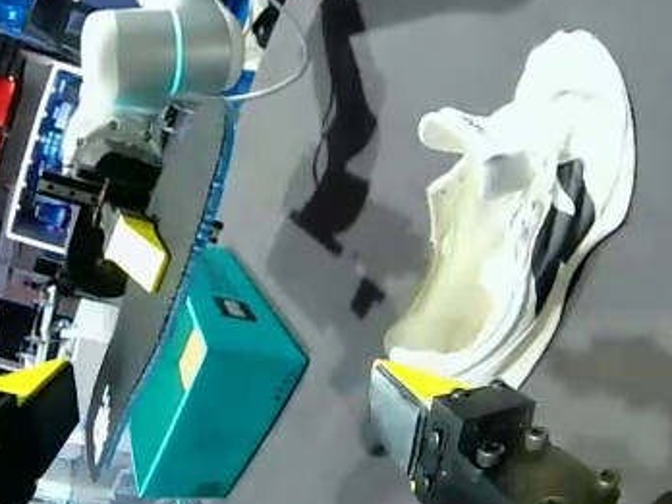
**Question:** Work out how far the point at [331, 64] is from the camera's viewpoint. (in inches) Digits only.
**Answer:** 25.3

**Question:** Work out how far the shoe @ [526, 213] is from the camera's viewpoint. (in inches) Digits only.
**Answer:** 8.5

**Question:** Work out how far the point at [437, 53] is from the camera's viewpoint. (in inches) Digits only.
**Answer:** 17.5

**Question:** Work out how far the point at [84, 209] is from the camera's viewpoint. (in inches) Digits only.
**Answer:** 9.5

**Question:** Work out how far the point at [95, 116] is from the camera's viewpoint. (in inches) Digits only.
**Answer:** 11.6

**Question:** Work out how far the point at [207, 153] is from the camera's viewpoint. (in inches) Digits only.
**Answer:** 6.5

